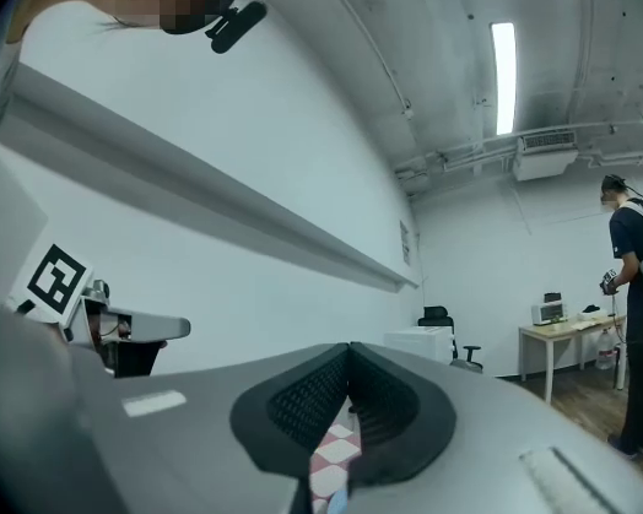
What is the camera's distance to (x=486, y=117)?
138.5 cm

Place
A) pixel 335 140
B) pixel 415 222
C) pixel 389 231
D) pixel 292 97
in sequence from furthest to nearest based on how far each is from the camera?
pixel 415 222 > pixel 389 231 > pixel 335 140 > pixel 292 97

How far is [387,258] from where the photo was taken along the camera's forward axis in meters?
1.511

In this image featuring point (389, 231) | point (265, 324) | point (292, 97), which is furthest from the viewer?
point (389, 231)

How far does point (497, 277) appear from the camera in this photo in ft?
5.946

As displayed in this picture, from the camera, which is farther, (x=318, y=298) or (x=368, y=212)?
(x=368, y=212)

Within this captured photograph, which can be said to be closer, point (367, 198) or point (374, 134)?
point (367, 198)

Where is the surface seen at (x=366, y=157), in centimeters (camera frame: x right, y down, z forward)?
(39.6, -93.0, 154.9)

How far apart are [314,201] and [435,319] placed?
207.6 centimetres

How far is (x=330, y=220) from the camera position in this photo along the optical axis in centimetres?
93.6

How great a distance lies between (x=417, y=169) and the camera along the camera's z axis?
7.424 feet

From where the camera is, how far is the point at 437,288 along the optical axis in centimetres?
234.6

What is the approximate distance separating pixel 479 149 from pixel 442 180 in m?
0.813

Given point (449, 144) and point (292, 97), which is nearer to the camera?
point (292, 97)

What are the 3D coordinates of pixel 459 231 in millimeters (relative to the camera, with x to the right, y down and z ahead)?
(2093, -393, 2320)

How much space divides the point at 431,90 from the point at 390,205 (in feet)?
4.608

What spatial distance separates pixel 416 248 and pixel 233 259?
8.501 feet

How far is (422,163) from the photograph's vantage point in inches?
84.35

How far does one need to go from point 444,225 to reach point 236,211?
292.4cm

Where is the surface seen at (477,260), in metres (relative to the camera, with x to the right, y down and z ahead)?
(2.194, 0.066, 2.046)

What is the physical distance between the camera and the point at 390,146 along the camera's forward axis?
200.0cm

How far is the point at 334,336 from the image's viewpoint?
1.061 meters

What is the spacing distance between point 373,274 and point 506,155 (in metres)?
2.537
